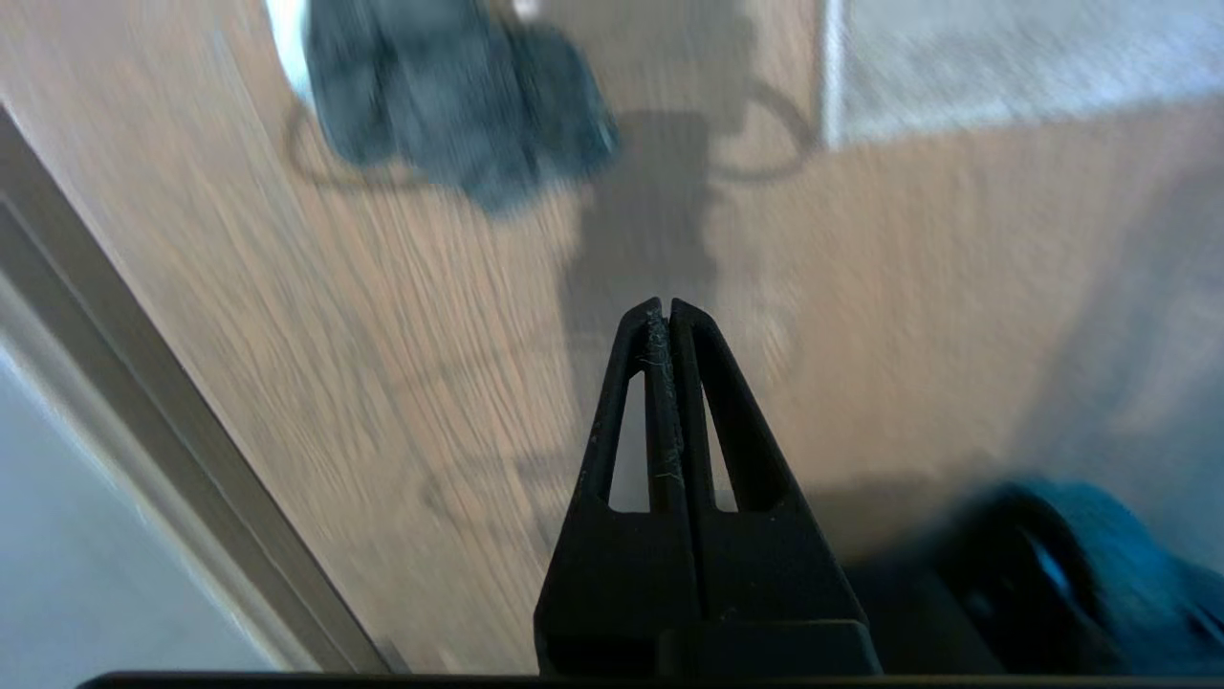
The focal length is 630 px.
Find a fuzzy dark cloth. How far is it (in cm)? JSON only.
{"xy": [456, 92], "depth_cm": 24.1}
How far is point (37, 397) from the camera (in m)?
0.312
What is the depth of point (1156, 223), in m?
0.374
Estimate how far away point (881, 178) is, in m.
0.349
